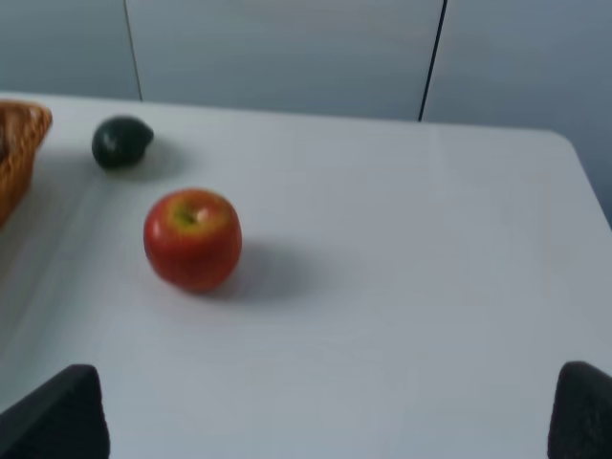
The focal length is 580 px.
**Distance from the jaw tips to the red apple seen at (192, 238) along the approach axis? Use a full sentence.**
Along the gripper's pointing direction, the red apple seen at (192, 238) lies ahead of the fingertips by 312 millimetres.

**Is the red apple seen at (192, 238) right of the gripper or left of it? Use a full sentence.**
The red apple seen at (192, 238) lies to the gripper's left.

